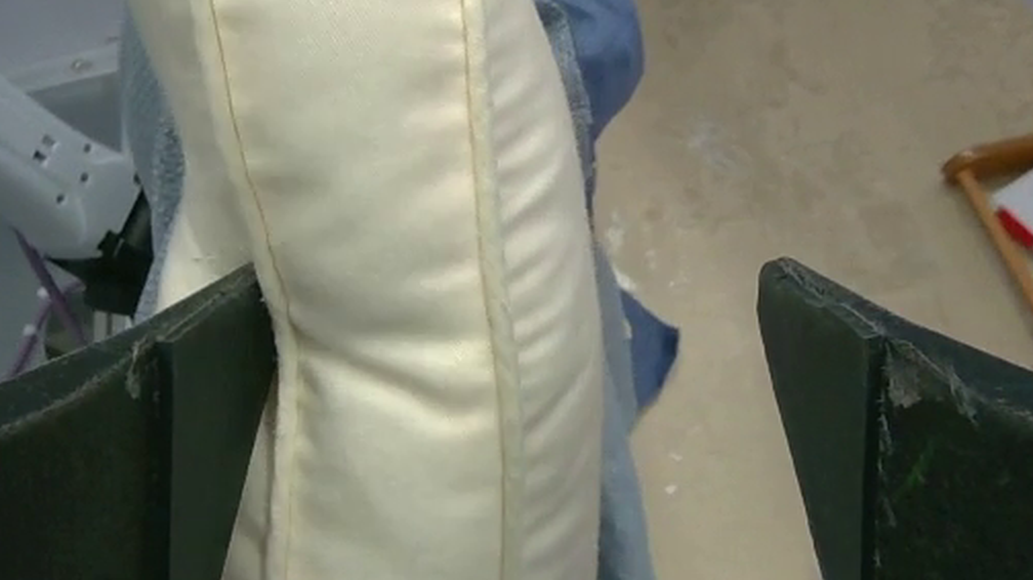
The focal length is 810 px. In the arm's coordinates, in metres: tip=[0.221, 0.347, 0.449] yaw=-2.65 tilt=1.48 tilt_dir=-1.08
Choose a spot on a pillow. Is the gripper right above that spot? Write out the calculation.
Pillow: at (331, 1)
Going straight down, the gripper lands at: (517, 272)
Error right in the image ≈ -0.023 m
Error up in the image ≈ 0.014 m
Image right, in the arm's axes = (cos(yaw), sin(yaw)) = (cos(-2.65), sin(-2.65)) = (-0.882, -0.472)
Image up, in the arm's axes = (-sin(yaw), cos(yaw)) = (0.472, -0.882)
Move = error right × image right + error up × image up = -0.023 × (-0.882, -0.472) + 0.014 × (0.472, -0.882) = (0.027, -0.001) m
Target = tip + move = (0.221, 0.347) + (0.027, -0.001) = (0.248, 0.346) m
Distance to move = √(0.027² + (-0.001)²) = 0.027 m
Lined up (within 0.02 m)? 0.027 ≥ 0.02, so no
